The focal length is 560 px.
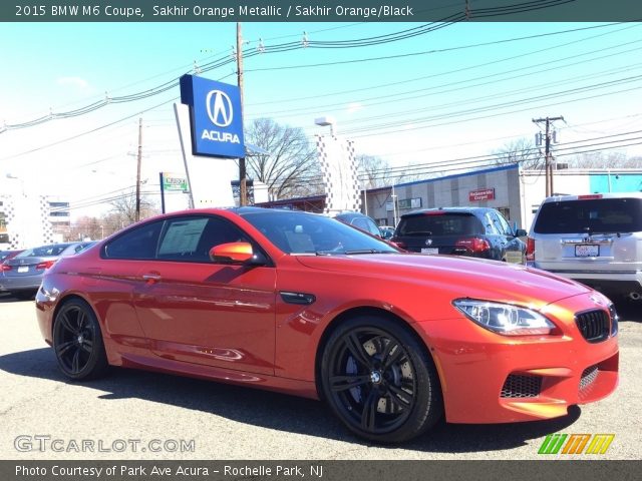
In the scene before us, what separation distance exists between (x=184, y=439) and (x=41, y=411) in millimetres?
1427

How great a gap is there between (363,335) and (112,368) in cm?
292

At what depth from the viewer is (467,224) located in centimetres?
878

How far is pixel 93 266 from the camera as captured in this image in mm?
5086

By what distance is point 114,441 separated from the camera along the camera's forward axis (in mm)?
3570

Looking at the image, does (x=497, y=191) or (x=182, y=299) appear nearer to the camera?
(x=182, y=299)

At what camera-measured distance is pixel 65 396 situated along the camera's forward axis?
4656 mm

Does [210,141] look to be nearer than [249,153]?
Yes

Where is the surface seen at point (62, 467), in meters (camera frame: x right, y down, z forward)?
(-1.49, 1.31, 3.23)

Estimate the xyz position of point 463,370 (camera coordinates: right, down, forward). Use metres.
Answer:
(0.78, 0.71, 3.06)

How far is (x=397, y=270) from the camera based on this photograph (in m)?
3.51

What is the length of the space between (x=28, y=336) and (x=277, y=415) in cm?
551

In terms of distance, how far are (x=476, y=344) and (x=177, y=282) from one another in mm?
2331

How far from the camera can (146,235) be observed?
491cm

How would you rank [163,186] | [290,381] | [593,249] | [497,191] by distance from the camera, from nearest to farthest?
1. [290,381]
2. [593,249]
3. [163,186]
4. [497,191]

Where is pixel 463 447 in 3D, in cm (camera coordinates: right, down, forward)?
(83, 121, 327)

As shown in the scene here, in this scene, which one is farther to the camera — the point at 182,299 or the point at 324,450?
the point at 182,299

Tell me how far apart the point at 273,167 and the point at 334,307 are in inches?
2814

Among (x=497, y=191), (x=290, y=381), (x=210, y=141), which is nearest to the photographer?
(x=290, y=381)

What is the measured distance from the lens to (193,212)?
4656 millimetres

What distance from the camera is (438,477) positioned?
2896 millimetres

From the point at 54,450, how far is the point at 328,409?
176cm

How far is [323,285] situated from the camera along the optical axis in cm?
357
